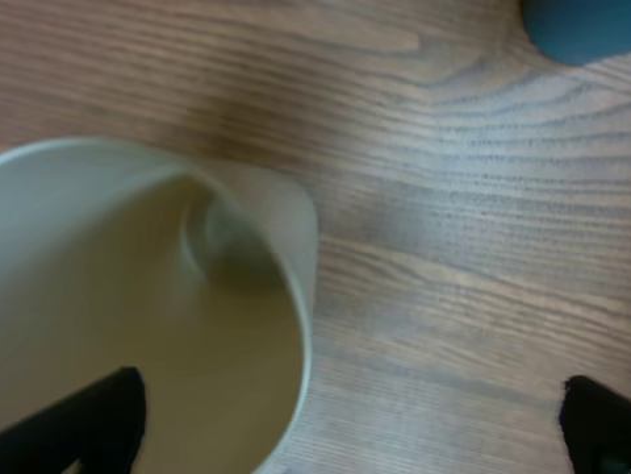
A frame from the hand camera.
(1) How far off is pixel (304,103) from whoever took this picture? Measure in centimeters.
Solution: 24.6 centimeters.
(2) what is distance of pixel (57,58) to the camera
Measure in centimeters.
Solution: 25.4 centimeters.
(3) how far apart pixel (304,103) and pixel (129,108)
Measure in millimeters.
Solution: 101 millimeters.
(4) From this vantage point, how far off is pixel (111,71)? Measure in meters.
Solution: 0.253 meters.
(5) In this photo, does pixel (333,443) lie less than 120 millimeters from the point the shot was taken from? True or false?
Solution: False.
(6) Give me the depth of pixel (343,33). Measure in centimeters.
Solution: 23.7 centimeters.
